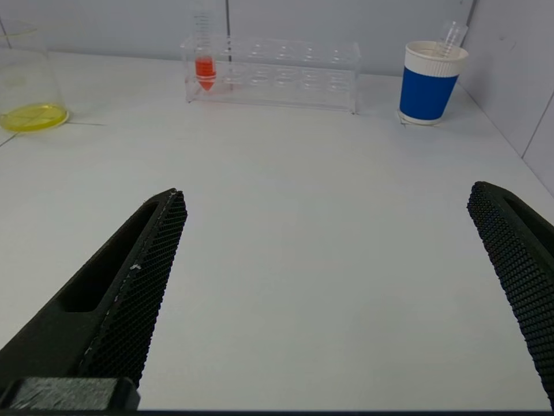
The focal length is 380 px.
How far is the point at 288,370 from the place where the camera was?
0.223 metres

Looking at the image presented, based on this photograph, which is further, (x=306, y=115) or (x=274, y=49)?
(x=274, y=49)

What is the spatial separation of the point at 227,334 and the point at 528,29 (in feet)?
1.605

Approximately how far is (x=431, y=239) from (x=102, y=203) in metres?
0.295

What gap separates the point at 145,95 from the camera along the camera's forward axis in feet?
1.798

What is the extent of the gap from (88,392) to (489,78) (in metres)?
0.616

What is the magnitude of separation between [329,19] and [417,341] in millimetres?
552

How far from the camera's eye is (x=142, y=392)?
212 mm

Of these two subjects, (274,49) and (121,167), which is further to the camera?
(274,49)

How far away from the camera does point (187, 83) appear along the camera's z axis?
528mm

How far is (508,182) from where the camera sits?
0.391 metres

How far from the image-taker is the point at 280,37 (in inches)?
25.54

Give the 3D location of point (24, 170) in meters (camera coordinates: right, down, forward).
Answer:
(-0.251, -0.037, 0.387)

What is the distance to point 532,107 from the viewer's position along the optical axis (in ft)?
1.378

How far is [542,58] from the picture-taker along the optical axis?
0.407 metres

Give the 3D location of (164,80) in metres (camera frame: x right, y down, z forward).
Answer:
(-0.174, -0.198, 0.596)

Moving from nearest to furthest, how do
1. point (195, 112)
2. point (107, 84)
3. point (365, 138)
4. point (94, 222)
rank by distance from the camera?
point (94, 222) < point (365, 138) < point (195, 112) < point (107, 84)

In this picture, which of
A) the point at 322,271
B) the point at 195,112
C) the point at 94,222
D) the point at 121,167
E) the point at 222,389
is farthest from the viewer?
the point at 195,112

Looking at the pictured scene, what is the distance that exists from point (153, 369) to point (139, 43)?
61.7 cm

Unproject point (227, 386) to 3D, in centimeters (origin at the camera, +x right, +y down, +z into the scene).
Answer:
(-2.8, 10.2, 21.5)

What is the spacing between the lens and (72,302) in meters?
0.084

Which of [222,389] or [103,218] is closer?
[222,389]

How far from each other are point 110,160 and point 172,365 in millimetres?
257
